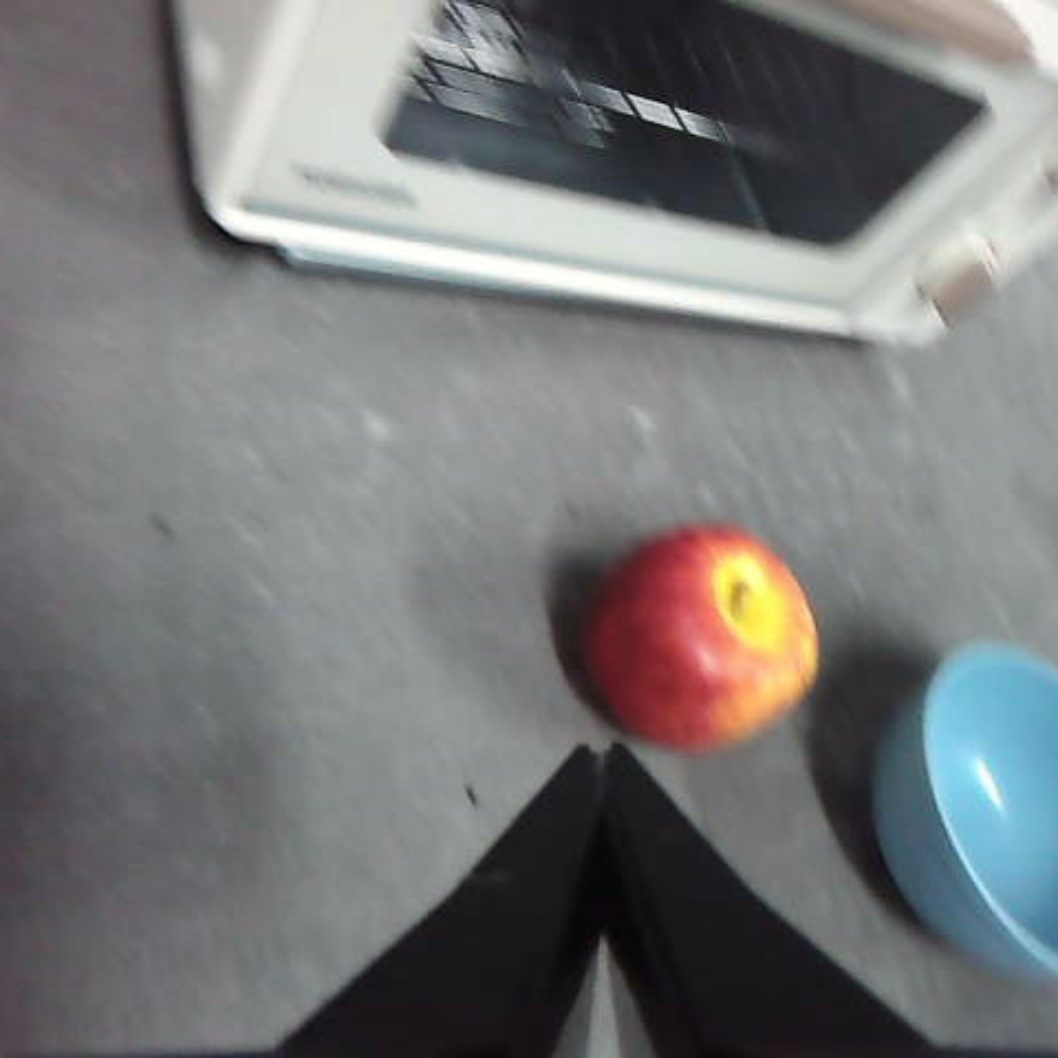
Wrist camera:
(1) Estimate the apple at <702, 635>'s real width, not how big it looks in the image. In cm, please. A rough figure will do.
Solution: 8 cm
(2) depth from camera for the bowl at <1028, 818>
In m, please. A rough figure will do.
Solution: 0.42 m
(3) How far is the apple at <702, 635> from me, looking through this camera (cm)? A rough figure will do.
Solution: 31 cm
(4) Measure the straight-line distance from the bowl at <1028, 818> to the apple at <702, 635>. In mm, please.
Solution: 198 mm
